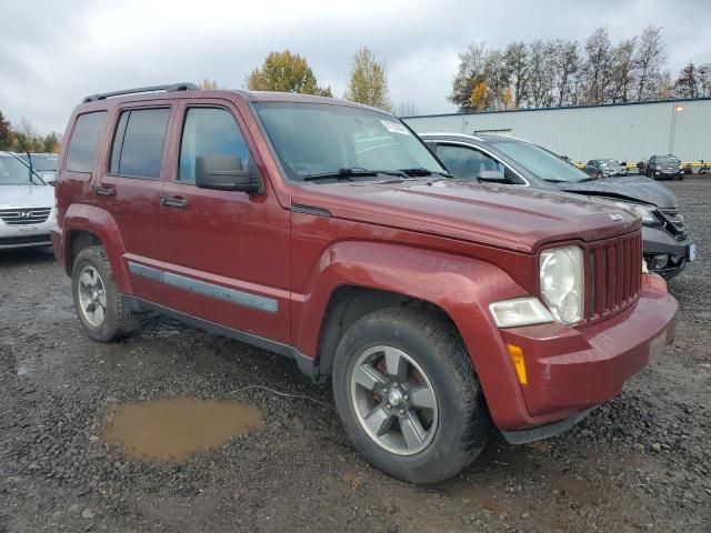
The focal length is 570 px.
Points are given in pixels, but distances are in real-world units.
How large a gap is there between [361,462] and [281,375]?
1278 mm

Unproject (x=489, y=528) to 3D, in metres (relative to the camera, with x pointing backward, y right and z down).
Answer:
(-2.44, 0.57, 1.12)

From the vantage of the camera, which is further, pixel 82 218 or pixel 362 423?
pixel 82 218

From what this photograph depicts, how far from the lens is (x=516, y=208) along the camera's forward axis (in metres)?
2.66

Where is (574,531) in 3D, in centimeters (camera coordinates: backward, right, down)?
(-240, 92, 111)

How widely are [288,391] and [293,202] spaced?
4.67ft

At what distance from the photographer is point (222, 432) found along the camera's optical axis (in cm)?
328

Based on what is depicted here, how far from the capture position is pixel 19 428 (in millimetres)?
3320

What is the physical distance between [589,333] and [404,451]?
1008 millimetres

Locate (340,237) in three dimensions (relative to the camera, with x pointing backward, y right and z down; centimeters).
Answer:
(-283, -7, -15)

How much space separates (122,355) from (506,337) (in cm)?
334

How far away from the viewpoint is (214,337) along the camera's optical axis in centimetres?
489

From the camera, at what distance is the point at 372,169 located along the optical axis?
3.58m

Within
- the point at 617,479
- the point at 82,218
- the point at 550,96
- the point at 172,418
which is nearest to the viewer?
the point at 617,479

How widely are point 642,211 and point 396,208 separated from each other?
397 cm

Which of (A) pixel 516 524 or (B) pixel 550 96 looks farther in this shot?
(B) pixel 550 96

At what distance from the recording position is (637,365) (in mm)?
2543

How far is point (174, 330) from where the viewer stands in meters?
5.14

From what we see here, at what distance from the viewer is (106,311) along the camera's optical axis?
4.60m

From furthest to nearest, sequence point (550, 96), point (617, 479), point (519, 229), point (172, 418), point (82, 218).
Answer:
point (550, 96), point (82, 218), point (172, 418), point (617, 479), point (519, 229)

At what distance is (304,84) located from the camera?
5119cm

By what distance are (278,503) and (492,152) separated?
16.1 ft
